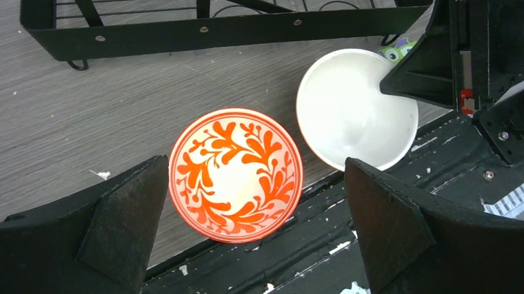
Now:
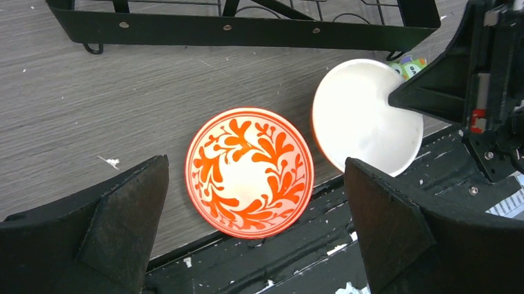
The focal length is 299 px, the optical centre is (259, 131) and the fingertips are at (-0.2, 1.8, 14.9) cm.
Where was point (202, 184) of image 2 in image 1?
[190, 190]
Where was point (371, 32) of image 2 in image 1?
[358, 17]
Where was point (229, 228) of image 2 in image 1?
[218, 233]
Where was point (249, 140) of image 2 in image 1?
[237, 141]
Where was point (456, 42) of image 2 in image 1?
[434, 21]
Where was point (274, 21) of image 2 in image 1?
[250, 18]
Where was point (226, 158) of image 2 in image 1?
[215, 162]
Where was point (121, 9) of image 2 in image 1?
[94, 23]
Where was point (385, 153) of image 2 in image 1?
[380, 144]
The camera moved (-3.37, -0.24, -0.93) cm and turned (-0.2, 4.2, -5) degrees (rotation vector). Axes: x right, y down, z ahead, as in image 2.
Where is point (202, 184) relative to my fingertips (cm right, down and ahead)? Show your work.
Match in image 1: (190, 190)
Lens distortion: small
Corrected for the turn = (190, 190) rotated by (0.2, -4.2, 5) degrees = (162, 183)
Disparity in x = 162 - 202 = -40 px
Pixels from centre = 162 - 259 = -97 px
Depth = (focal length * move right - pixels from centre * move ahead) / disparity = (299 * (-3.37) - (-97) * (-0.93)) / (-40) = (-1007.63 - 90.21) / (-40) = -1097.84 / (-40) = 27.4 cm
Right of the camera = (x - centre x) * depth / focal length = (202 - 259) * 27.4 / 299 = -5.2 cm
Down from the camera = (y - centre y) * depth / focal length = (184 - 131) * 27.4 / 299 = 4.9 cm
Offset = (right, down, depth) - fingertips = (-5.2, 4.9, 27.4) - (-0.2, 1.8, 14.9) = (-5.0, 3.1, 12.5) cm
Between the fingers? no
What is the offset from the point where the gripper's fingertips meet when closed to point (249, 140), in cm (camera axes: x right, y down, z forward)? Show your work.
Match in image 1: (237, 141)
Lens distortion: small
Corrected for the turn = (237, 141) rotated by (0.2, -4.2, 5) degrees = (214, 137)
Disparity in x = 214 - 249 = -35 px
Pixels from centre = 214 - 259 = -45 px
Depth = (focal length * move right - pixels from centre * move ahead) / disparity = (299 * (-3.37) - (-45) * (-0.93)) / (-35) = (-1007.63 - 41.85) / (-35) = -1049.48 / (-35) = 30.0 cm
Right of the camera = (x - centre x) * depth / focal length = (249 - 259) * 30.0 / 299 = -1.0 cm
Down from the camera = (y - centre y) * depth / focal length = (140 - 131) * 30.0 / 299 = 0.9 cm
Offset = (right, down, depth) - fingertips = (-1.0, 0.9, 30.0) - (-0.2, 1.8, 14.9) = (-0.8, -0.9, 15.1) cm
Between the fingers? no
